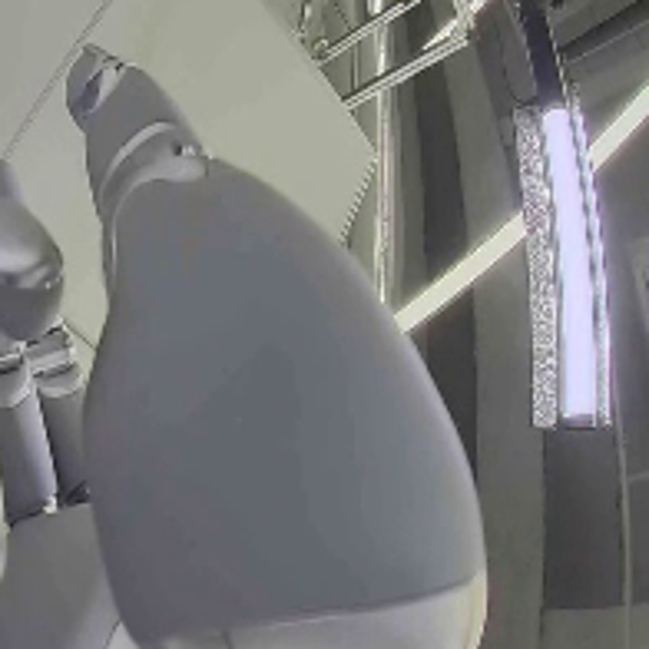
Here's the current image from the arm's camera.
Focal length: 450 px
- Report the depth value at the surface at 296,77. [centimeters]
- 136.0 centimeters
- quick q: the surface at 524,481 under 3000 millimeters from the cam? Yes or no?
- yes
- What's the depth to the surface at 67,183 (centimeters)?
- 93.1 centimeters
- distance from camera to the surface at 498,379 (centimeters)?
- 239.0 centimeters
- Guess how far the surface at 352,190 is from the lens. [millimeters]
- 1595 millimeters
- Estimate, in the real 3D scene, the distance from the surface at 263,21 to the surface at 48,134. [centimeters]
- 71.8 centimeters
